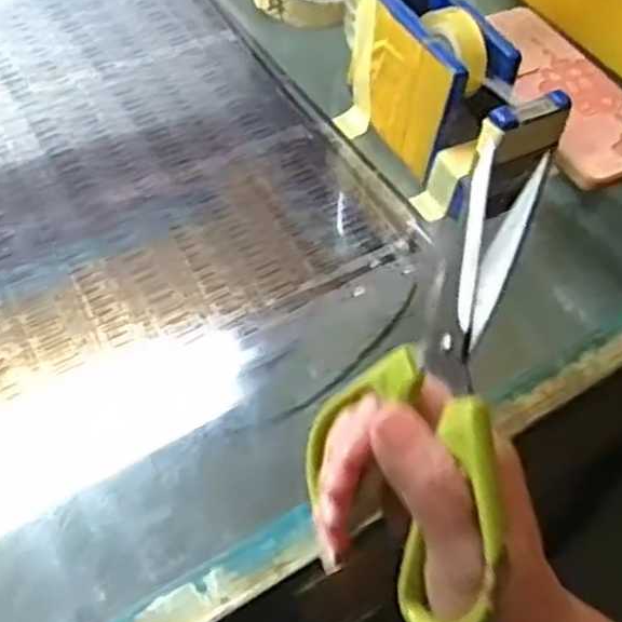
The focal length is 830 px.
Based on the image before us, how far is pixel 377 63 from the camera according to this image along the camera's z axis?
0.472 metres

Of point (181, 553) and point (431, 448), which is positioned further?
point (181, 553)

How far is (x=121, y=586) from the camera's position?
33.3 cm

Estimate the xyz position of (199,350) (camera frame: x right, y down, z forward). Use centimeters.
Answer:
(-5.4, 1.9, 39.6)

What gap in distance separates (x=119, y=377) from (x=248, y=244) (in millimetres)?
104

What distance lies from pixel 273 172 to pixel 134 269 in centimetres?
10.5

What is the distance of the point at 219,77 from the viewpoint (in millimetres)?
522

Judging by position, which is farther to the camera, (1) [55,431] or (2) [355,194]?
(2) [355,194]

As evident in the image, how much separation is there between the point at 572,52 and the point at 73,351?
0.381 m

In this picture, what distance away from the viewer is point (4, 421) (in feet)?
1.201

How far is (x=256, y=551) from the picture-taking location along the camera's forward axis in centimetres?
34.8

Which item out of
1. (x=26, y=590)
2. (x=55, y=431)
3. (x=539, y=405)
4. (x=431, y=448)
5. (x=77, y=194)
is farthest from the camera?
(x=77, y=194)

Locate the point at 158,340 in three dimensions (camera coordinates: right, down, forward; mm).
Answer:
(-74, 14, 397)

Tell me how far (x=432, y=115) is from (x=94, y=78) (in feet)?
0.714

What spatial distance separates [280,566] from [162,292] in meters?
0.148

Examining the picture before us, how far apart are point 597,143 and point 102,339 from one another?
315 mm

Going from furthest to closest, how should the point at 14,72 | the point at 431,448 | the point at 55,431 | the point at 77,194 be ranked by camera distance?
the point at 14,72, the point at 77,194, the point at 55,431, the point at 431,448

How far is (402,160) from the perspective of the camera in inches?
19.20

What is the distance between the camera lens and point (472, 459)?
26.9cm

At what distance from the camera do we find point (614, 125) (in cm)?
51.0

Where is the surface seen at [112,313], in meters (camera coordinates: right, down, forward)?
(-0.098, 0.001, 0.404)

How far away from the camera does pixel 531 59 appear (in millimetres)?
551

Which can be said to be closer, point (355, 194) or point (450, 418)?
point (450, 418)
